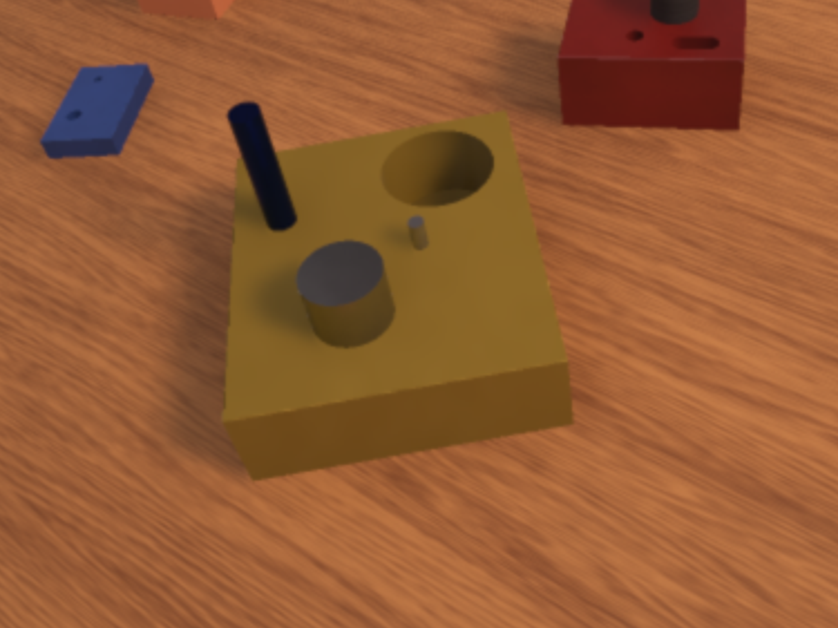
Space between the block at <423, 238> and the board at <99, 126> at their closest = 3.8 inches
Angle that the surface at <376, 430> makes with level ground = 90°
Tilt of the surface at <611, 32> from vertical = 90°
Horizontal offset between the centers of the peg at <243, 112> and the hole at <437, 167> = 2.6 inches
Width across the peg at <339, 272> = 1.2 inches
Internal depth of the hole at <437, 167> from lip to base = 1.3 inches
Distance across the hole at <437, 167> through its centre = 1.8 inches
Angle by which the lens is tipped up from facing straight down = 42°
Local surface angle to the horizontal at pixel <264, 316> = 0°
